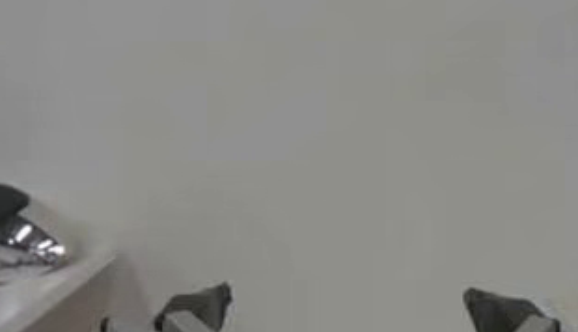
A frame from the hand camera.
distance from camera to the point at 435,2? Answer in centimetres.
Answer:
~64.6 centimetres
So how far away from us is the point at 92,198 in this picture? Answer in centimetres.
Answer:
~73.2 centimetres
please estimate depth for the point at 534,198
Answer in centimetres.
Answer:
~66.4 centimetres
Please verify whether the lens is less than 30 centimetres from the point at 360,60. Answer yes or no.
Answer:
no
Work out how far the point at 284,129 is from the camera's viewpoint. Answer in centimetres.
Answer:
~68.9 centimetres
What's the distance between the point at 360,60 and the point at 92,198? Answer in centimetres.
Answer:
~34.9 centimetres
